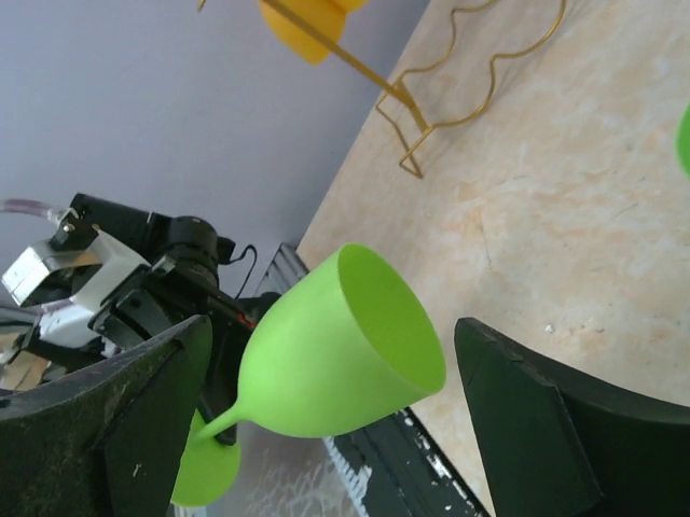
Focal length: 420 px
the surface at (81, 444) depth estimate ... 0.072 metres
further back: the surface at (406, 354) or the surface at (322, 388) ... The surface at (406, 354)
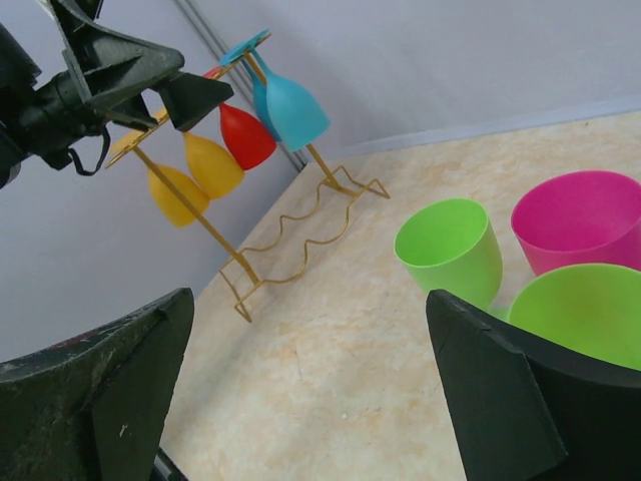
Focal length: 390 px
the surface at (123, 283) depth estimate ... 0.819 metres
further back: the surface at (296, 161) or the surface at (415, 193) ... The surface at (296, 161)
